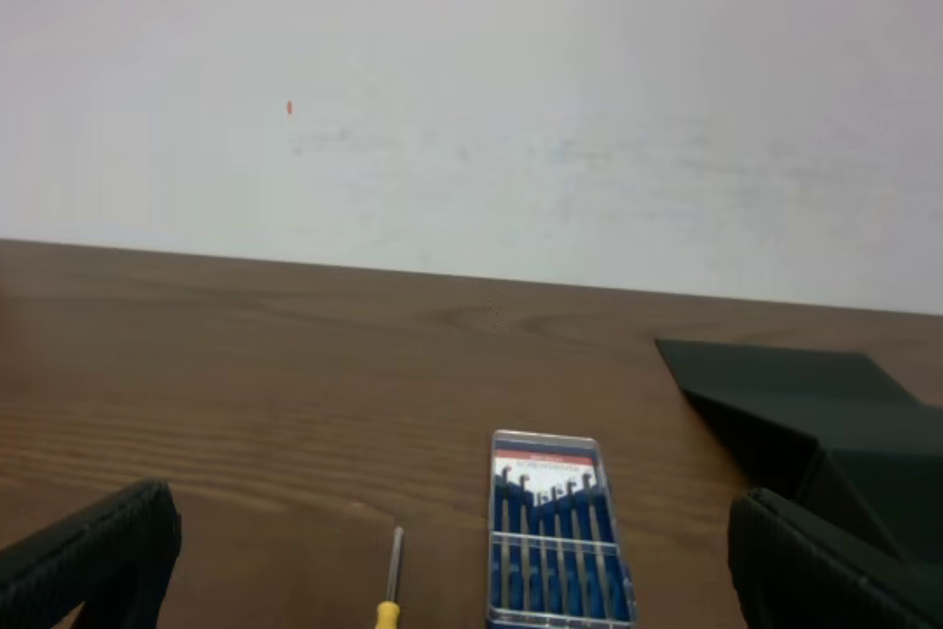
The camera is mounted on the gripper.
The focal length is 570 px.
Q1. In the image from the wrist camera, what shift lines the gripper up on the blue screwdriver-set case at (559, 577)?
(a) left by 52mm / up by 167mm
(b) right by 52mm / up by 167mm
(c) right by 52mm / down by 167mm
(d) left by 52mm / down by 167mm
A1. c

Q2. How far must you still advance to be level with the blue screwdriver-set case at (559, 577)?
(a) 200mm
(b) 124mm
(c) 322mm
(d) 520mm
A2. b

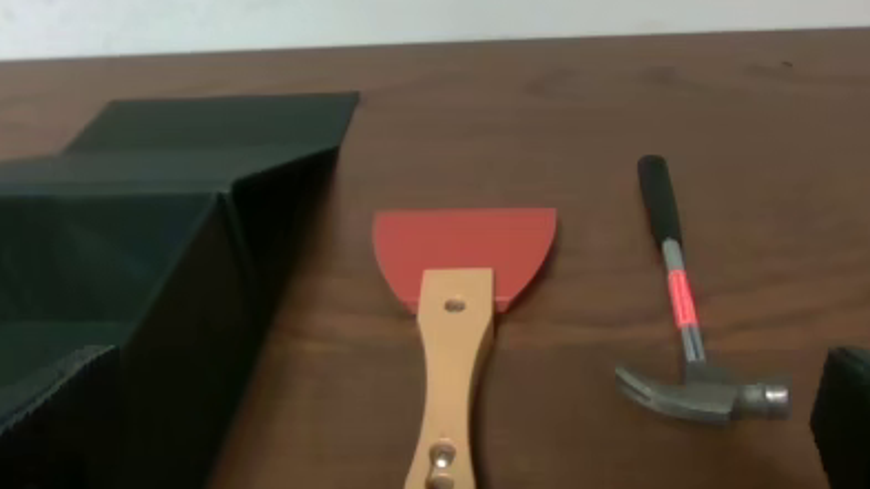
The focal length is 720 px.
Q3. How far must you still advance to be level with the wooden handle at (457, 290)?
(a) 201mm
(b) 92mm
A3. a

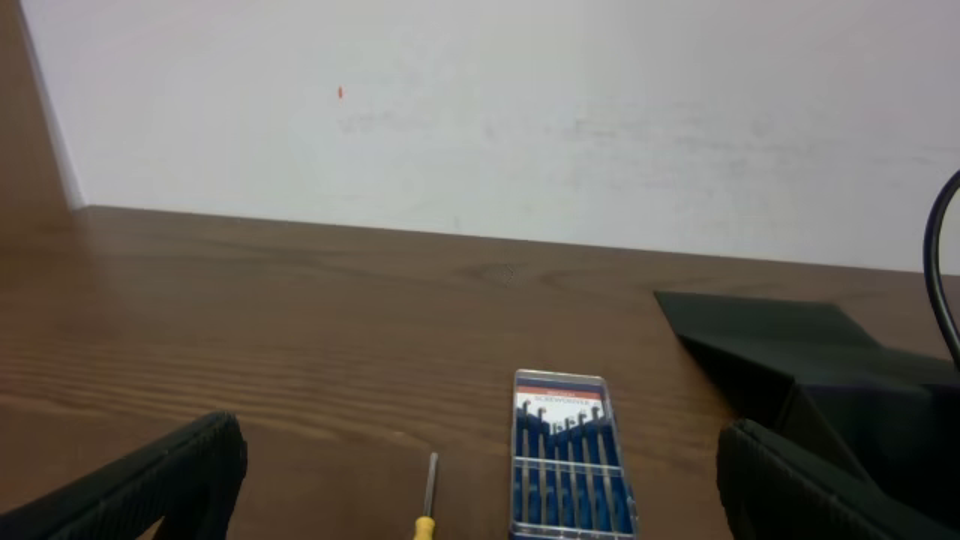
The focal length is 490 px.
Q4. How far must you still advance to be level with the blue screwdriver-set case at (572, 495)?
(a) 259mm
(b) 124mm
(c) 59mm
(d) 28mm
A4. b

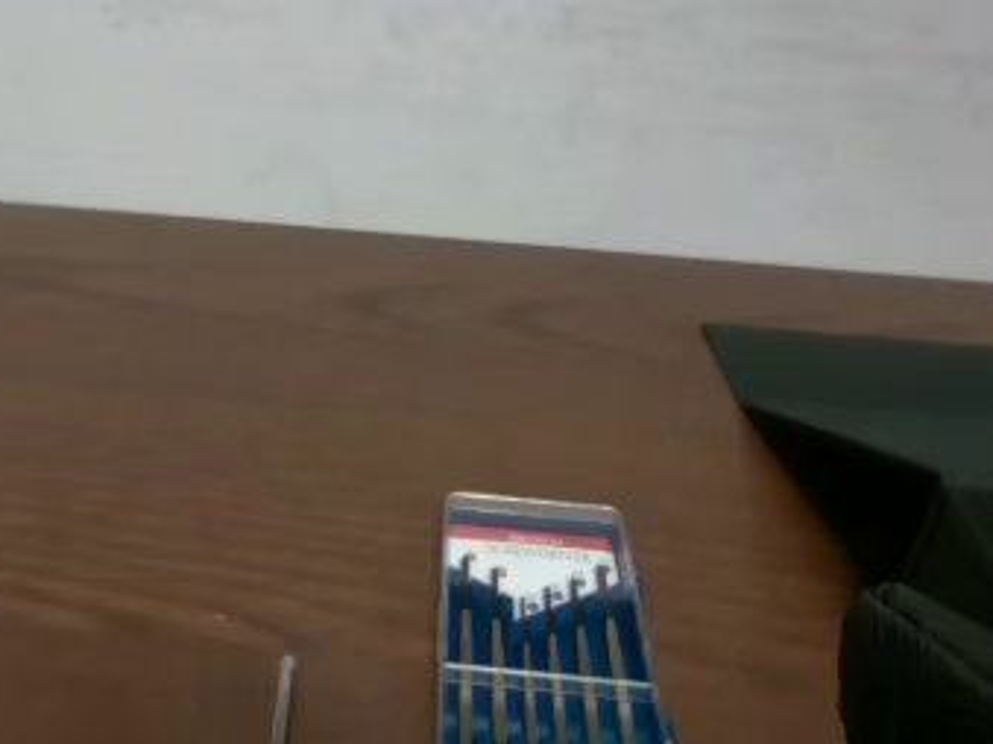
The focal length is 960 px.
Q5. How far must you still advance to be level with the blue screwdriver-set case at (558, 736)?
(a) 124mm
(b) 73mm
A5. a

